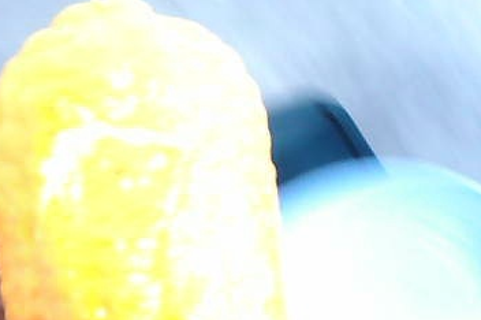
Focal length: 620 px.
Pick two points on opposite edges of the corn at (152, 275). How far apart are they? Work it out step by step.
Real span ≈ 4.1 cm
Edges: (0, 292), (280, 262)
Span in pixels = √((280 − 0)² + (292 − 262)²) = 282 px
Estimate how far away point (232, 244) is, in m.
0.084
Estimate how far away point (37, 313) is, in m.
0.083
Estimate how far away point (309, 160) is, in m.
0.460
